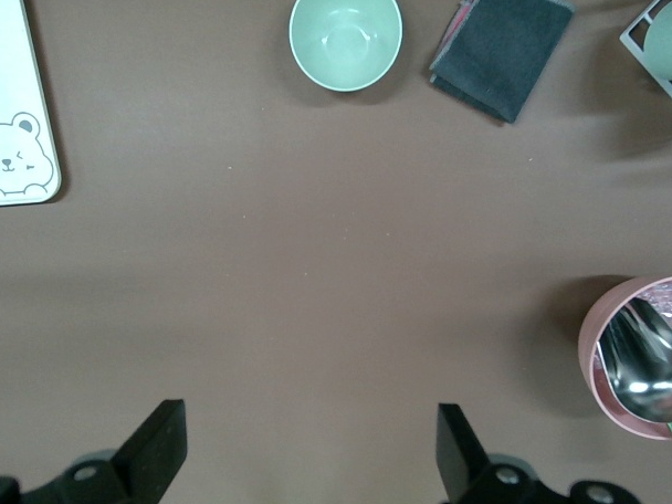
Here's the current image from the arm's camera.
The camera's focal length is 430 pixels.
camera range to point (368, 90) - 511 mm
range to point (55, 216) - 564 mm
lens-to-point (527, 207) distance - 524 mm
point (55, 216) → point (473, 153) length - 542 mm
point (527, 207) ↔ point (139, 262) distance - 504 mm
